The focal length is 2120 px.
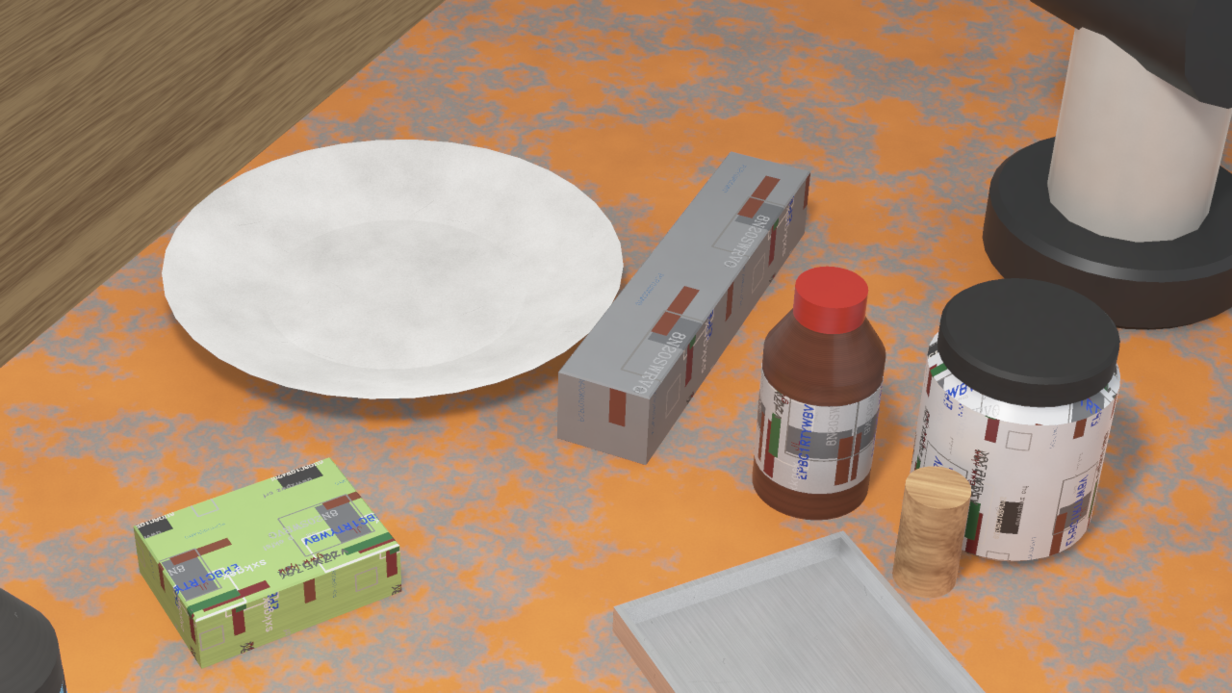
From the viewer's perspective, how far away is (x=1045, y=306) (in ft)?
2.87

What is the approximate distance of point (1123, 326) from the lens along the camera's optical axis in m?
1.03

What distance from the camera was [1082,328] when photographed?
2.835ft

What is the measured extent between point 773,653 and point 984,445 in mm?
120

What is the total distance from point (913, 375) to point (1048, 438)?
6.09 inches

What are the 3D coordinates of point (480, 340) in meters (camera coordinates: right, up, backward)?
(-0.064, 0.003, -1.004)

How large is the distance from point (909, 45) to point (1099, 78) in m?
0.27

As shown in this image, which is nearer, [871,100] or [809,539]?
[809,539]

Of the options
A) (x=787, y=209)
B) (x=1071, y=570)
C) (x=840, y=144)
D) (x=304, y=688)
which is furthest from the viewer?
(x=840, y=144)

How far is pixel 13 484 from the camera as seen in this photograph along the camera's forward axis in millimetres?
916

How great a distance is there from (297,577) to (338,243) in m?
0.27

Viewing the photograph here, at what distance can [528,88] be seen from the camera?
120.5 centimetres

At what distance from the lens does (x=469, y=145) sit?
110.7 centimetres

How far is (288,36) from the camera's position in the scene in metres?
3.17

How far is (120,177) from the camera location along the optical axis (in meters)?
2.84

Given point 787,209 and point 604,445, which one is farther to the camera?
point 787,209

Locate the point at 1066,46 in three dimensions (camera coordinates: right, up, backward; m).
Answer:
(0.268, 0.178, -1.264)
